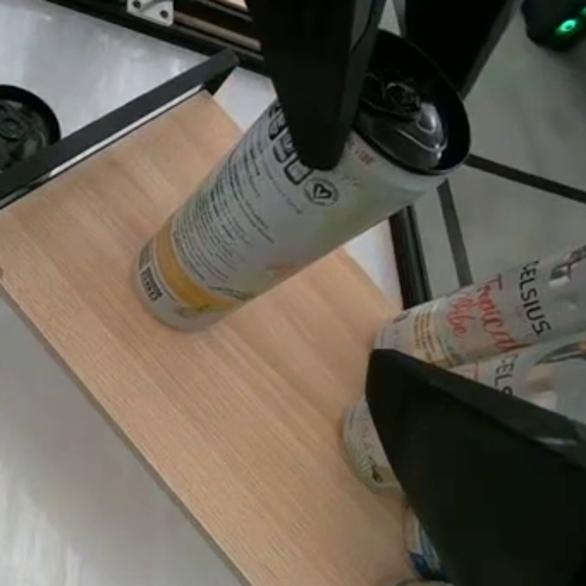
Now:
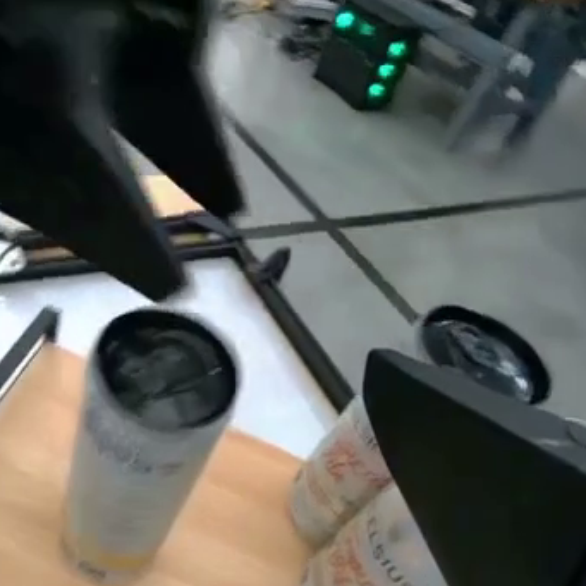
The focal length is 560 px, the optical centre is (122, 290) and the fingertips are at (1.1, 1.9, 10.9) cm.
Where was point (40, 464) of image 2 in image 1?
[161, 192]
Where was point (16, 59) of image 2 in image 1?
out of view
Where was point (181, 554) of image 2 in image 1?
[254, 326]
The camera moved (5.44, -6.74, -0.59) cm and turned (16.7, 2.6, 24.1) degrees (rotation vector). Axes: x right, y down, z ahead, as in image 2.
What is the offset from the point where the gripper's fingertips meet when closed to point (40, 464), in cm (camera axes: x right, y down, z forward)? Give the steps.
Match in image 1: (161, 192)
Lens distortion: small
With the camera's turn undone = (161, 192) rotated by (-16.7, -2.6, -24.1) degrees = (127, 350)
Disparity in y = 350 - 464 = -114 px
Pixels from centre = 350 - 290 = 60 px
Depth = (focal length * move down - pixels from centre * move ahead) / disparity = (560 * (-6.74) - 60 * (-0.59)) / (-114) = (-3774.4 - (-35.4)) / (-114) = -3739 / (-114) = 32.8 cm
Right of the camera = (x - centre x) * depth / focal length = (40 - 122) * 32.8 / 560 = -4.8 cm
Down from the camera = (y - centre y) * depth / focal length = (464 - 290) * 32.8 / 560 = 10.2 cm
Offset = (right, down, depth) - fingertips = (-4.8, 10.2, 32.8) - (1.1, 1.9, 10.9) = (-5.9, 8.3, 21.9) cm
Between the fingers? no
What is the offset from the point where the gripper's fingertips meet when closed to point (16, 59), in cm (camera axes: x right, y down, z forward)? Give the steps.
Match in image 1: out of view, so can't triangulate
Depth by eye ≈ 10.7 cm
Right of the camera = (x - centre x) * depth / focal length = (16 - 122) * 10.7 / 560 = -2.0 cm
Down from the camera = (y - centre y) * depth / focal length = (59 - 290) * 10.7 / 560 = -4.4 cm
Offset = (right, down, depth) - fingertips = (-2.0, -4.4, 10.7) - (1.1, 1.9, 10.9) = (-3.1, -6.3, -0.2) cm
Between the fingers? no
